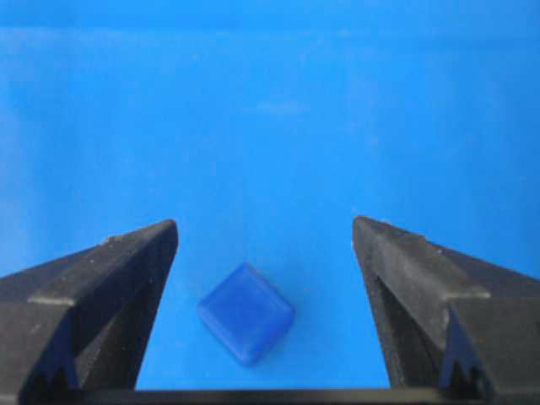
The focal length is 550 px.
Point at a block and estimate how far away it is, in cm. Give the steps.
Position in the image: (246, 323)
Edges: (219, 285), (275, 344)
Apparent size = sqrt((275 - 219)^2 + (344 - 285)^2) = 81 px
Physical size: about 4.2 cm
Distance = focal length * physical size / apparent size = 550 * 4.2 / 81 = 28.5 cm
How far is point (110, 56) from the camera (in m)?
0.383
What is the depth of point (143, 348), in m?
0.131
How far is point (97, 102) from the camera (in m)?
0.369
